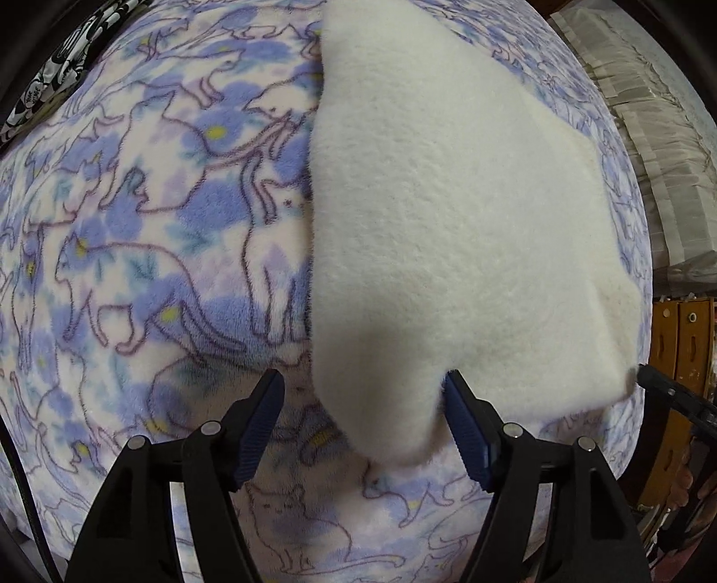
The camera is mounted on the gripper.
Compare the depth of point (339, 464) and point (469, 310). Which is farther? Point (339, 464).
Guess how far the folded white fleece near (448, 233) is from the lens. ~11.5 centimeters.
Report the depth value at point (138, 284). ~12.3 centimeters.
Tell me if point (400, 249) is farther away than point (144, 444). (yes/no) Yes.
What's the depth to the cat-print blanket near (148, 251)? ~12.4 centimeters.
